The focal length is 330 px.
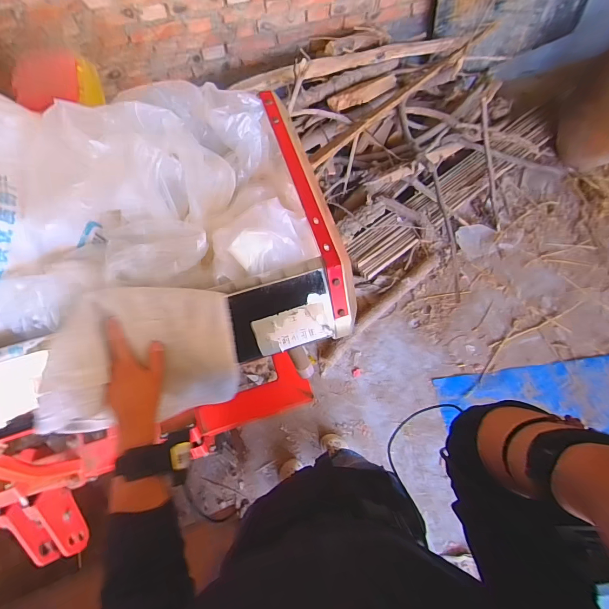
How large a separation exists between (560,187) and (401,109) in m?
0.945

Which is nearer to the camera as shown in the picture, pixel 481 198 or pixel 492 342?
pixel 492 342

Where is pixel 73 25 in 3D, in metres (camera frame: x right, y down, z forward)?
(-0.847, -1.022, 1.203)

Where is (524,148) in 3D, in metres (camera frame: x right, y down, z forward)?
(1.091, -0.774, 1.629)

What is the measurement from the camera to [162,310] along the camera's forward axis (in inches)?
17.35

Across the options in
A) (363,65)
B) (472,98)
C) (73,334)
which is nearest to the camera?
(73,334)

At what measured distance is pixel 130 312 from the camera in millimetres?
430

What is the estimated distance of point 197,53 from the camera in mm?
1424

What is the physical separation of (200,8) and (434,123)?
106.3 centimetres

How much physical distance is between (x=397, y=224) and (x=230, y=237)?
1.241m

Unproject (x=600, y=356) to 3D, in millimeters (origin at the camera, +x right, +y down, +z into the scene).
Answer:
(1181, 208, 1309)

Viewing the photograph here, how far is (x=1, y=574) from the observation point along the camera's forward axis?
3.877 ft

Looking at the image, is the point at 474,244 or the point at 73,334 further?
the point at 474,244

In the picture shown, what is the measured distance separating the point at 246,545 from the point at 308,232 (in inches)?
16.87

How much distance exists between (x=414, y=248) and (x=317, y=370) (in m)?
0.733

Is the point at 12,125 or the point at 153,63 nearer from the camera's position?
the point at 12,125

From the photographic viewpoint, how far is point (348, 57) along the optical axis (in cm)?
137.6

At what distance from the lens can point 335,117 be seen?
53.08 inches

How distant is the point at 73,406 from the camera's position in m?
0.428

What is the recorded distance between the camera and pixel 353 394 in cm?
140.3

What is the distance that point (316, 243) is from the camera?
19.38 inches

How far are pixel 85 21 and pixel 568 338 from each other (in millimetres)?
2228

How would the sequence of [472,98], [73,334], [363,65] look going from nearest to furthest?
[73,334] < [363,65] < [472,98]
